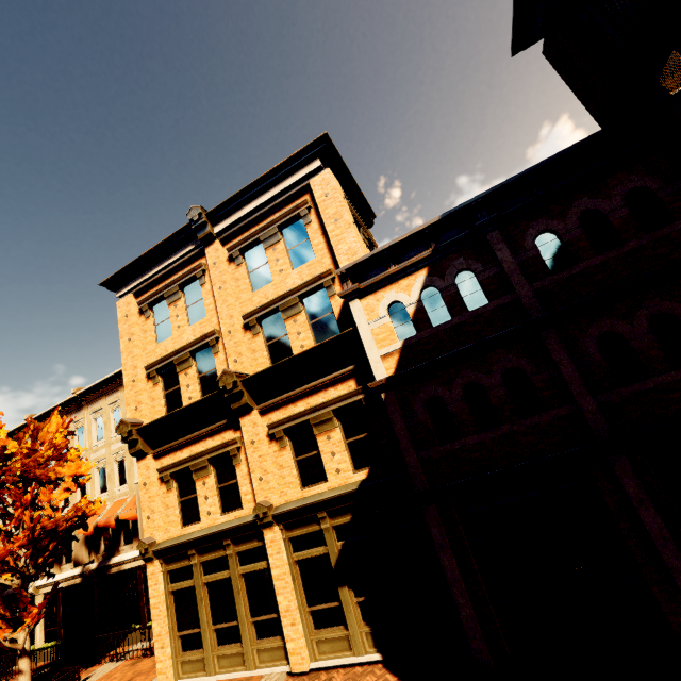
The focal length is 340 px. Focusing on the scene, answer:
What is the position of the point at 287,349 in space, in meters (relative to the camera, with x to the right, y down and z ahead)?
(-1.79, 0.31, 11.58)

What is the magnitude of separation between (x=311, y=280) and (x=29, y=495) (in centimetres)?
1248

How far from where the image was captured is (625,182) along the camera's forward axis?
7.79 metres

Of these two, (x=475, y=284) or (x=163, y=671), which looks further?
(x=163, y=671)

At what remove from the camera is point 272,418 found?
11141 mm

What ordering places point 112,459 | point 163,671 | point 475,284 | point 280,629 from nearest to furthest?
1. point 475,284
2. point 280,629
3. point 163,671
4. point 112,459

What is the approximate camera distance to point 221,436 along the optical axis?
11.8m

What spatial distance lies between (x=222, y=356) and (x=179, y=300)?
355 cm

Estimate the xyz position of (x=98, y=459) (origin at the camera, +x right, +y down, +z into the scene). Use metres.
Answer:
(-14.16, 6.94, 19.92)

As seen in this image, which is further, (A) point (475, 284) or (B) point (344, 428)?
(B) point (344, 428)

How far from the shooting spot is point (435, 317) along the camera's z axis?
913 centimetres

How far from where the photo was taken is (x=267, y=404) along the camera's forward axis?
11.1 metres

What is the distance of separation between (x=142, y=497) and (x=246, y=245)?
10.1 meters

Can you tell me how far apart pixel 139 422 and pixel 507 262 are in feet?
44.2

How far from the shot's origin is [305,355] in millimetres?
10477

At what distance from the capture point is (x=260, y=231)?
502 inches

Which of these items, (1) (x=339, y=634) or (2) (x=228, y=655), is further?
(2) (x=228, y=655)

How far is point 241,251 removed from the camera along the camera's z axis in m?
13.2

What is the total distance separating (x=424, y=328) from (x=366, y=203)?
8.92 m

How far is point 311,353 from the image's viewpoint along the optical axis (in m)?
10.4

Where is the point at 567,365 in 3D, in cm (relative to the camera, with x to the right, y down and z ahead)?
(496, 55, 743)

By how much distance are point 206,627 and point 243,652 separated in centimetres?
143

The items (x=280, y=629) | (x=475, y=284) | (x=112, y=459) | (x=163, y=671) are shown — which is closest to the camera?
(x=475, y=284)
